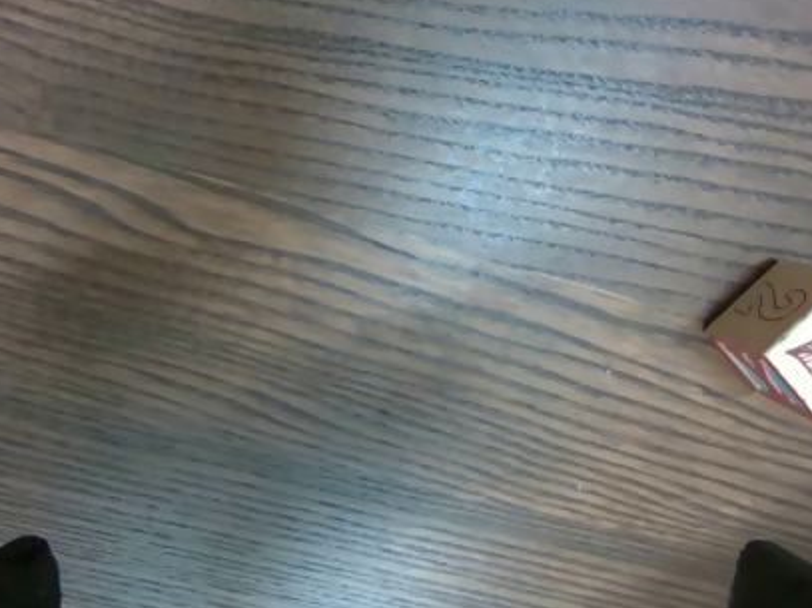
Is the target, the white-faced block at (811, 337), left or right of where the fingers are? right
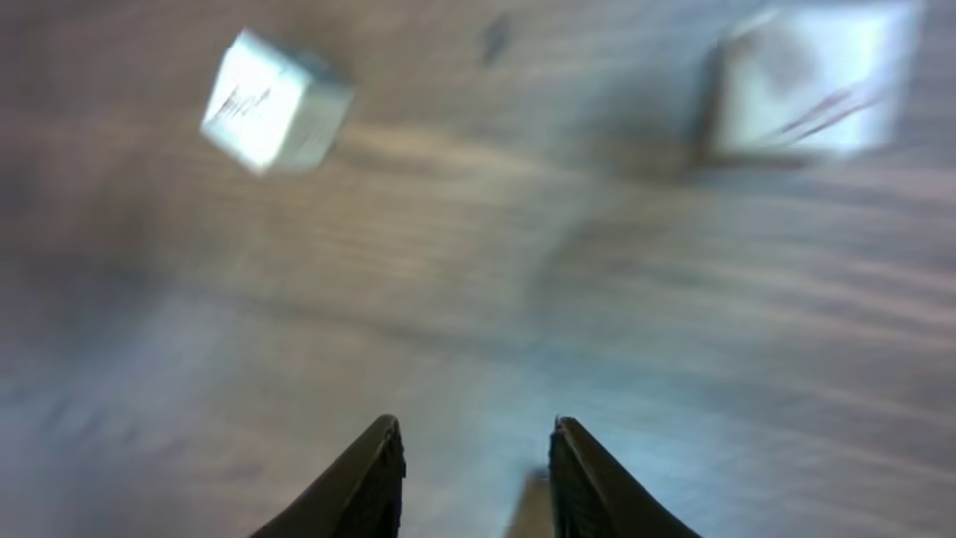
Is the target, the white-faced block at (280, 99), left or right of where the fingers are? left
